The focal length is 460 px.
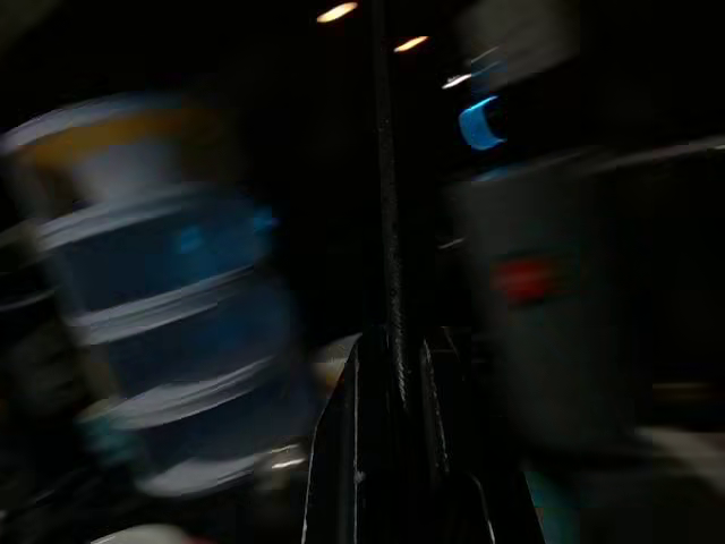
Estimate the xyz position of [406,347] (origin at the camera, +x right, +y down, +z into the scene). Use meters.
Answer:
(0.008, 0.016, 0.085)

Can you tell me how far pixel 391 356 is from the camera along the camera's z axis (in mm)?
85

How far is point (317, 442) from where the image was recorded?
8.1cm

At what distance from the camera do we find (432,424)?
0.225 feet

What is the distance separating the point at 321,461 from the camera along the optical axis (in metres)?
0.073

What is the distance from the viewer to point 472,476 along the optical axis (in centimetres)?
6.3

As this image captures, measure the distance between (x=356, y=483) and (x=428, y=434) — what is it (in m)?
0.013

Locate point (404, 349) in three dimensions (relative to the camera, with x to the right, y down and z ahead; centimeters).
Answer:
(0.8, 1.6, 8.4)

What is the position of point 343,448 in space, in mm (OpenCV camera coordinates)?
(-3, 30, 73)

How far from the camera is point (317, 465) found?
0.242ft

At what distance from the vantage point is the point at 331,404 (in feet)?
0.283

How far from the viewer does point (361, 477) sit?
0.067 metres

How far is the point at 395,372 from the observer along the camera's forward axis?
0.268ft
